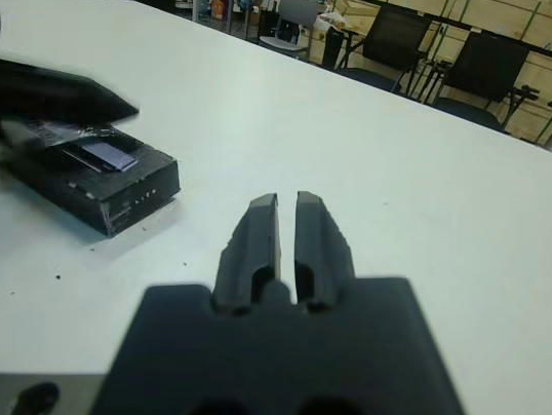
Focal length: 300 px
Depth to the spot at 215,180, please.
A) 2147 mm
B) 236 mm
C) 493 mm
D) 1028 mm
B
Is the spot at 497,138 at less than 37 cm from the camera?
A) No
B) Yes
A
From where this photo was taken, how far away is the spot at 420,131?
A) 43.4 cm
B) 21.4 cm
A
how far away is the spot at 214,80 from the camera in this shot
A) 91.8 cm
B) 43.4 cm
B
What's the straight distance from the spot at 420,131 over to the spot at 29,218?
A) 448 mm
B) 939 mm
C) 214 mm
A
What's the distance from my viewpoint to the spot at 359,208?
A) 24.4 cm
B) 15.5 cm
A
